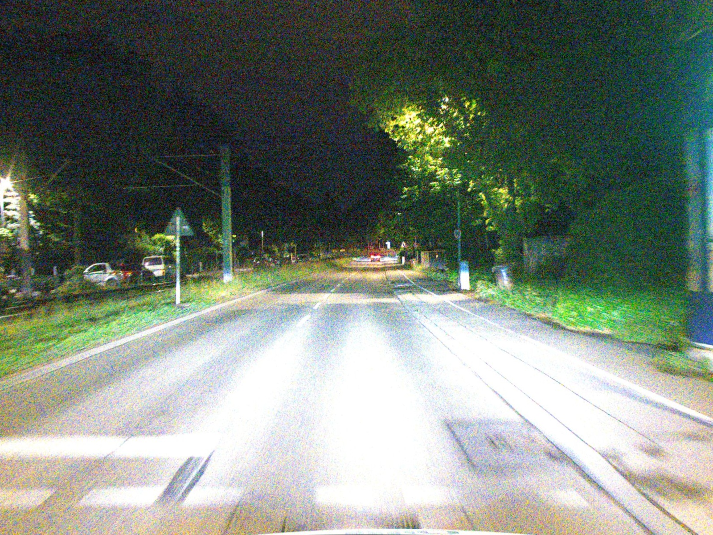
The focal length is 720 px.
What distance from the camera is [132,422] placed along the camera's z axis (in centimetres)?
675

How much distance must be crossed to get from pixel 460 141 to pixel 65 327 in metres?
15.0

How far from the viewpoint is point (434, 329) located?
15.2 metres

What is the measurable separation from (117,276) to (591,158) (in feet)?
97.4

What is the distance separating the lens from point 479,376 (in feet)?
30.9

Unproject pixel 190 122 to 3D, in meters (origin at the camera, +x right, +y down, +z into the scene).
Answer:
(-13.39, -11.16, 58.27)

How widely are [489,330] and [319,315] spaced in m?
6.21

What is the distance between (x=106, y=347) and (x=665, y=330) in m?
9.35

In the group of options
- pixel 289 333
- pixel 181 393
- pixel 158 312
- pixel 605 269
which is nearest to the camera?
pixel 181 393

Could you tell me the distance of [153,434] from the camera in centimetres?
642

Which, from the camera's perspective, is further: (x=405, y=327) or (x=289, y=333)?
(x=405, y=327)

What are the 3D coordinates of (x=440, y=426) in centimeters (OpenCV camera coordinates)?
(77, 140, 665)

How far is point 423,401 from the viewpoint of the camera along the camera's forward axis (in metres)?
7.73

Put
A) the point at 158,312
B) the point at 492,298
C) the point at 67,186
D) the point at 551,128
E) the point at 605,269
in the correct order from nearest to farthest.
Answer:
1. the point at 605,269
2. the point at 158,312
3. the point at 492,298
4. the point at 551,128
5. the point at 67,186

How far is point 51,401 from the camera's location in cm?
780

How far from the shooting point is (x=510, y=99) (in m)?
23.7

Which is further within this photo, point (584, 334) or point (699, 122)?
point (584, 334)

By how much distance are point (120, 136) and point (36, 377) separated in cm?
2961

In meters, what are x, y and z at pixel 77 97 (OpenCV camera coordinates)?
(-13.83, -8.02, 35.82)

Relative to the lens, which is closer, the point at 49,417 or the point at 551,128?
the point at 49,417

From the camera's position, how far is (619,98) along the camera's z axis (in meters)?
24.7

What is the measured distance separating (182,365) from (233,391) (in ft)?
8.20

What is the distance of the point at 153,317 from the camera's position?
1648 centimetres
